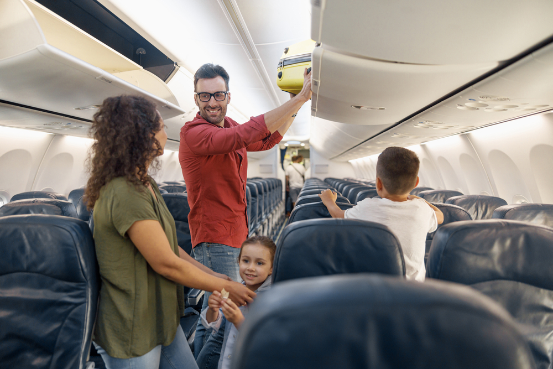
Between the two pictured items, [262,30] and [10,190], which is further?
[10,190]

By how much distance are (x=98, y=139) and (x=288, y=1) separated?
97.7 inches

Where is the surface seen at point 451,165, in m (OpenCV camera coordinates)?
(4.15, -0.45, 7.47)

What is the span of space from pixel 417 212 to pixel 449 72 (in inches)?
43.5

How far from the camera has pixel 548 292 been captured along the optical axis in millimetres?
1354

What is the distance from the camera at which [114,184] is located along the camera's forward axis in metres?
1.20

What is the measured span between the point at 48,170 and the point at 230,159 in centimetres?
624

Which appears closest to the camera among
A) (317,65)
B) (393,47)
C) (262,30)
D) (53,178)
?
(393,47)

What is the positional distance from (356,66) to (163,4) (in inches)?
94.9

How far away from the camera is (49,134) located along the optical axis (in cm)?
620

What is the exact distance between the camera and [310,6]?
4.92ft

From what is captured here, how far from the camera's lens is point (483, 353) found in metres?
0.50

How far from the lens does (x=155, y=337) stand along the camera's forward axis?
1.31m

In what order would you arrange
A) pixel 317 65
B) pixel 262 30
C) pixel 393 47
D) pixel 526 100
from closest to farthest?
pixel 393 47
pixel 317 65
pixel 526 100
pixel 262 30

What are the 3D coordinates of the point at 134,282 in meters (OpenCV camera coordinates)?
(-0.55, 0.38, 1.23)

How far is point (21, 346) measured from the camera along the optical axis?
49.1 inches

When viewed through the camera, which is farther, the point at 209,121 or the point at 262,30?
the point at 262,30

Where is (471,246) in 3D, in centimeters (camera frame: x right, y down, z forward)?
(83, 27, 135)

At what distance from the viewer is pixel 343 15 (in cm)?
151

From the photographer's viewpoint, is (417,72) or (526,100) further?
(526,100)

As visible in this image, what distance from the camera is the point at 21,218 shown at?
126 cm

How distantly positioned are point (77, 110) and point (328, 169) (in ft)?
44.6

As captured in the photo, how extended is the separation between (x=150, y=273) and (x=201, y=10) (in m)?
2.97
